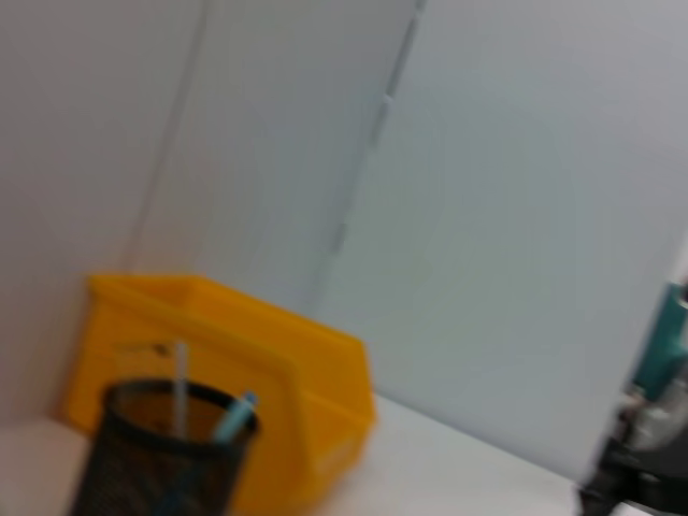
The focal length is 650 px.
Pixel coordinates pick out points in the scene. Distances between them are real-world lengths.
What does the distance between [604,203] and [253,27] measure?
0.460 metres

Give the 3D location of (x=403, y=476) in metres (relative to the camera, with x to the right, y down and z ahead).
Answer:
(0.063, 0.203, 0.619)

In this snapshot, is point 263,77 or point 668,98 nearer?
point 263,77

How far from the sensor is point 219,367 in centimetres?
45.5

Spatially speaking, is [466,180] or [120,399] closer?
[120,399]

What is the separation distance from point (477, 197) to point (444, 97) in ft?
0.449

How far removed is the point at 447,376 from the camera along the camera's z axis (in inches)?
33.02

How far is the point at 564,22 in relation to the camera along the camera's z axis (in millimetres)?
789

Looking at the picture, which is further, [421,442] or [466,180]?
[466,180]

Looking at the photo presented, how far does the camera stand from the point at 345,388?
0.556 metres

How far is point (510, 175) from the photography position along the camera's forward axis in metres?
0.815

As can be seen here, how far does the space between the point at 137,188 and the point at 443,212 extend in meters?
0.444

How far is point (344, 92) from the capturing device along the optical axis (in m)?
0.758

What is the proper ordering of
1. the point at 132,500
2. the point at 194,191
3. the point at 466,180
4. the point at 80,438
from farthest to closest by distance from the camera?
the point at 466,180 → the point at 194,191 → the point at 80,438 → the point at 132,500

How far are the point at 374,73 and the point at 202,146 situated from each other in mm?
321

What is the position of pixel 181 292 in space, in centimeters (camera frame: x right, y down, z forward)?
(-14.1, 2.9, 59.8)

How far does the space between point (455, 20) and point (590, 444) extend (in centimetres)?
54.5

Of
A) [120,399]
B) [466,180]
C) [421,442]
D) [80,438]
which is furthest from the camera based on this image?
[466,180]

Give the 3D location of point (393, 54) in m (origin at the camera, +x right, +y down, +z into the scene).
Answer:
(0.074, -0.264, 0.840)

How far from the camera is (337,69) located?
0.721m

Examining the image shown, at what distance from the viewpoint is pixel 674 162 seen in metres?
0.751

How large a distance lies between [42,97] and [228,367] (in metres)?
0.210

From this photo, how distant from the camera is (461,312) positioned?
83.4cm
